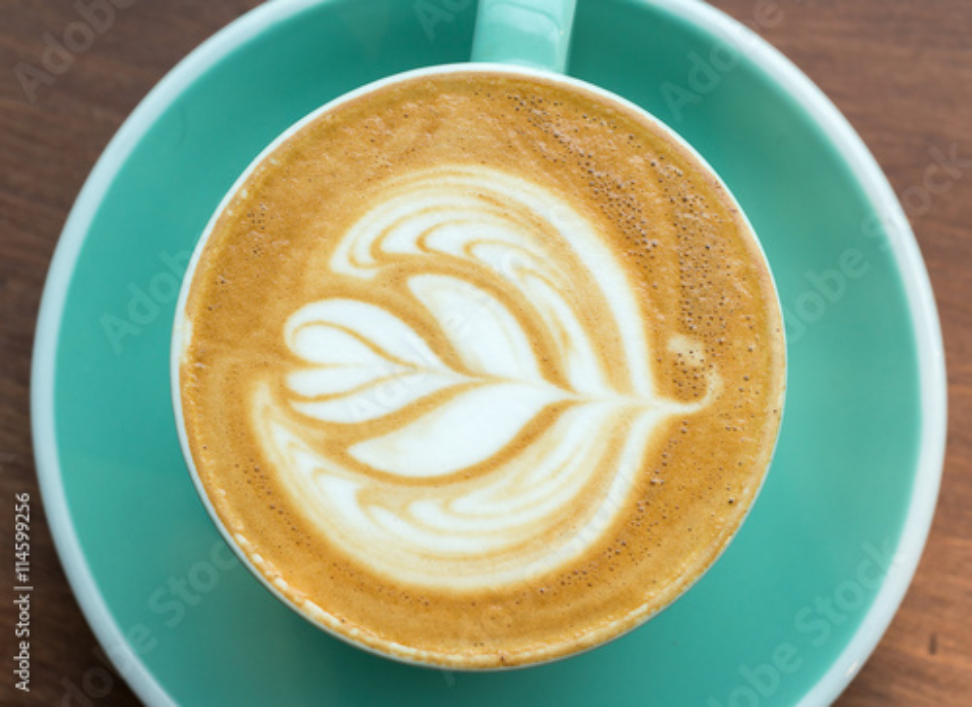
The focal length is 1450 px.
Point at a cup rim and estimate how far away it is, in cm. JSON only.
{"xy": [181, 342], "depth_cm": 22.8}
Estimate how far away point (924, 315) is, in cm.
24.8
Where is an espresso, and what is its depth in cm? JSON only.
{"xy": [479, 368], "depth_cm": 23.0}
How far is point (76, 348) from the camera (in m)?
0.253
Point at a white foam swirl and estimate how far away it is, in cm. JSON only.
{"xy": [467, 385], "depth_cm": 23.0}
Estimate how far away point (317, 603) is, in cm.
22.5
